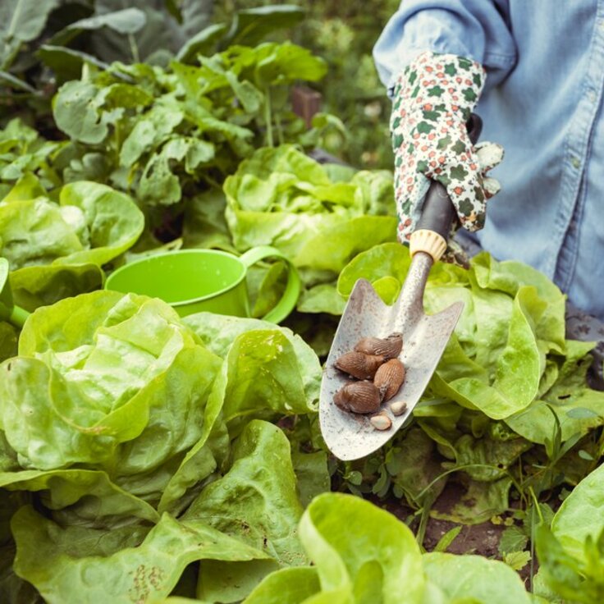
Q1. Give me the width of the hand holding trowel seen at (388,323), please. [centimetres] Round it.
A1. Looks like 8 centimeters.

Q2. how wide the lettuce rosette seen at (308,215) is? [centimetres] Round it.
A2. Somewhere near 18 centimeters.

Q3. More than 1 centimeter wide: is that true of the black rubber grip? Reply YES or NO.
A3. YES.

